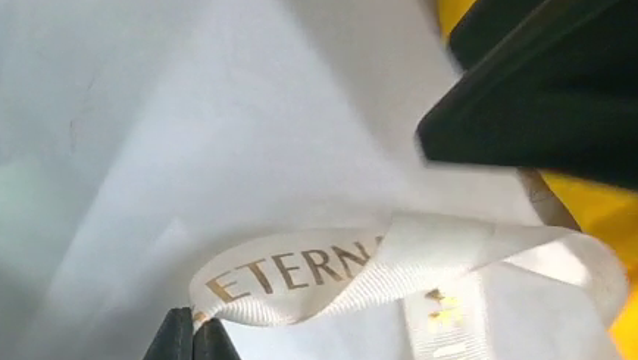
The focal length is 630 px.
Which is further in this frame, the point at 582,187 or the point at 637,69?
the point at 582,187

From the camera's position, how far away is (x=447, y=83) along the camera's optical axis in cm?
26.7

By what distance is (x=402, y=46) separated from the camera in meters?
0.254

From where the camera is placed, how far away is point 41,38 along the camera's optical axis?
160 mm

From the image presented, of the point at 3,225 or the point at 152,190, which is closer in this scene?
the point at 3,225

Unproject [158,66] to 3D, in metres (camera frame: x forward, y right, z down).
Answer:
(0.183, -0.047, -0.033)

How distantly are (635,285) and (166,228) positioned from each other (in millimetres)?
203

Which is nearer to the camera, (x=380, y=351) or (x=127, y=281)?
(x=127, y=281)

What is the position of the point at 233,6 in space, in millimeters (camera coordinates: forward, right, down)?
(205, -28, -55)

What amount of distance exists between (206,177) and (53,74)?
0.052 metres

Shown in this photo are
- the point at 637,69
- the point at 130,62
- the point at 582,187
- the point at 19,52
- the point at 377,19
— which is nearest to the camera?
the point at 637,69

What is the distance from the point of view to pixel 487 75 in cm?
15.2

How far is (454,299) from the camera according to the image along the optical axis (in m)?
0.200

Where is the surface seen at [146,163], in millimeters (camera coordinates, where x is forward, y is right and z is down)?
(173, -49, -5)

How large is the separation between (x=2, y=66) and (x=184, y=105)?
5.3cm

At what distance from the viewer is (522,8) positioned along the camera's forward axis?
0.179 m

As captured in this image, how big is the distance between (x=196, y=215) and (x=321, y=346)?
5.4cm

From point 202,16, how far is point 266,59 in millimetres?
26

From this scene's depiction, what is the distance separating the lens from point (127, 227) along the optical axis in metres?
0.165

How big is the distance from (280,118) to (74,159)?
0.072m

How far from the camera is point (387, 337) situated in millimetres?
198

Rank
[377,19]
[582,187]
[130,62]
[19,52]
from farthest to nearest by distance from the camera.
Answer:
[582,187] > [377,19] > [130,62] > [19,52]

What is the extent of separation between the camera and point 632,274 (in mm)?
282
